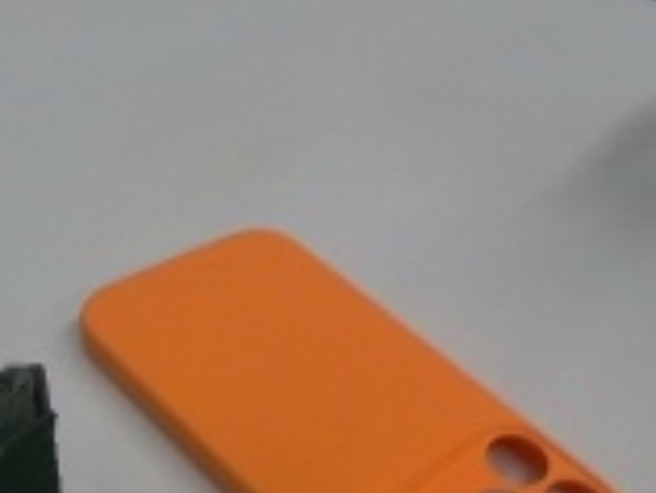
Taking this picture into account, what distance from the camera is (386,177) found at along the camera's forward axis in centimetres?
35.3

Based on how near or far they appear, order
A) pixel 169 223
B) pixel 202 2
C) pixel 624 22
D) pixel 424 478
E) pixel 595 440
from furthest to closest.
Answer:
pixel 624 22 → pixel 202 2 → pixel 169 223 → pixel 595 440 → pixel 424 478

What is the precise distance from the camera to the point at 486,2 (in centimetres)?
50.5

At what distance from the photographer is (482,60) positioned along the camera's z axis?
44.6 centimetres

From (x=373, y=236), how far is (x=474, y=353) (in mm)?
63

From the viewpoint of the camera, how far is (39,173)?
324mm

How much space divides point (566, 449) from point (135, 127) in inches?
7.92

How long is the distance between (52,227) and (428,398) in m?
0.14

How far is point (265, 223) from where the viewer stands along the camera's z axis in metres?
0.32

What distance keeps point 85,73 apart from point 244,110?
0.07 meters

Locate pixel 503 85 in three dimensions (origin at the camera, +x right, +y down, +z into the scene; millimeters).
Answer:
(83, -75, 428)

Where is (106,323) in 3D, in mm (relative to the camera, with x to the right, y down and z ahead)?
(-59, 22, 253)

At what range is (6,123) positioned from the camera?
34.6 cm

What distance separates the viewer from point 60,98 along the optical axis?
1.200 feet

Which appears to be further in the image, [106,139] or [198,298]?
[106,139]

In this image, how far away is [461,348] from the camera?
0.920 feet

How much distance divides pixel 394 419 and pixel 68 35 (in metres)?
0.25

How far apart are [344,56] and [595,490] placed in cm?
26.2

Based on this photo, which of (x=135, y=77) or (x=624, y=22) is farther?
(x=624, y=22)

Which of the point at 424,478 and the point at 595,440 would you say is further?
the point at 595,440

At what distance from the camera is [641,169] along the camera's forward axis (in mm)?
387

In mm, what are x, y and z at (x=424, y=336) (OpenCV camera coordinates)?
(31, 28, 283)

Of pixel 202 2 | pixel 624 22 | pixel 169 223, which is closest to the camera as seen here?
pixel 169 223
